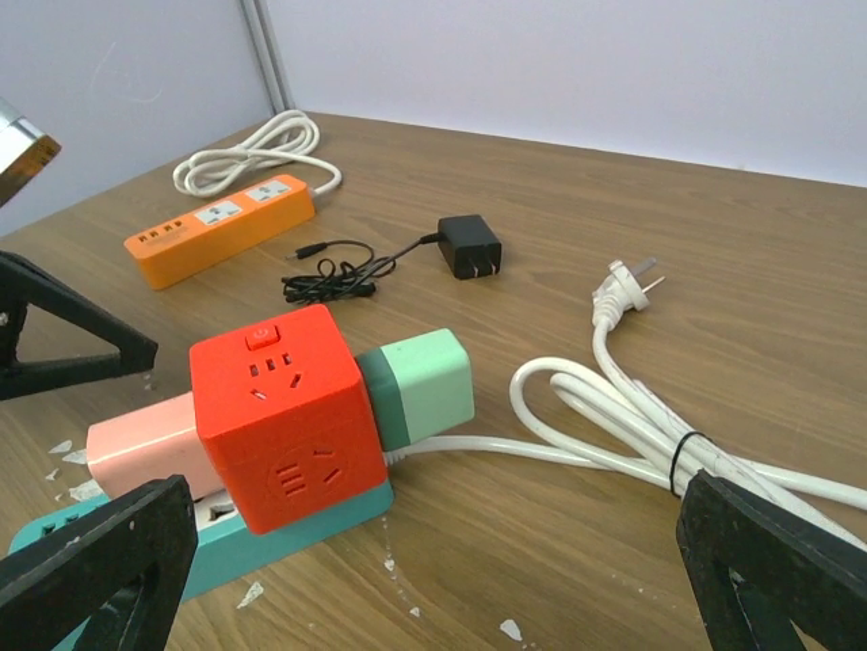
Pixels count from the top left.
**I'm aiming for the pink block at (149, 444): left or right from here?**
Hmm, left.

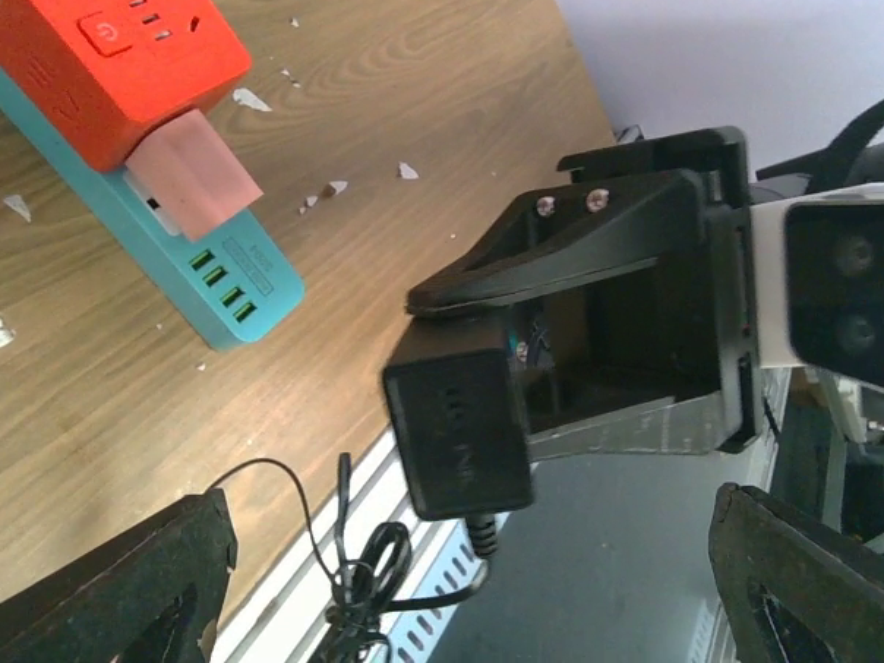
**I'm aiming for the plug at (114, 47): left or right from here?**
Hmm, left.

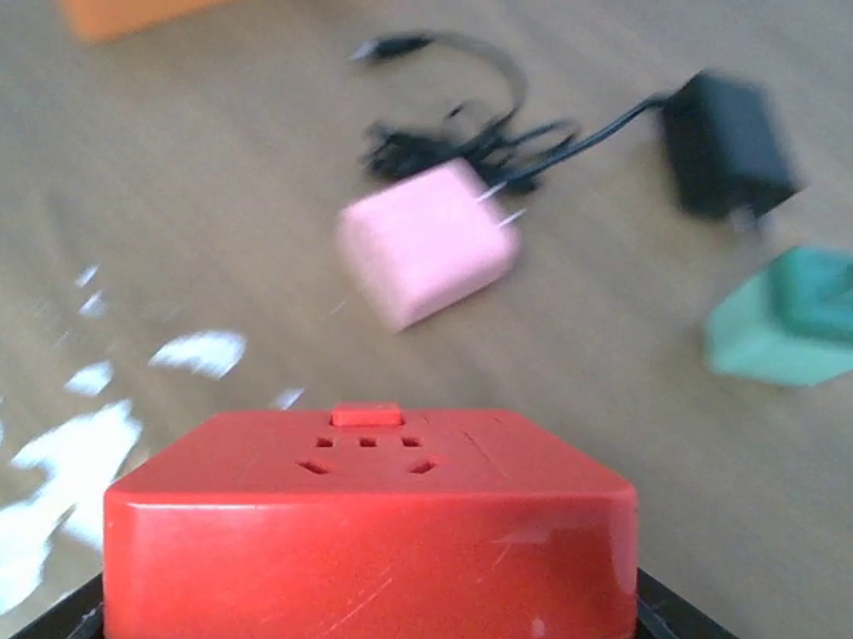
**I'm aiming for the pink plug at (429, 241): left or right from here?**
Hmm, right.

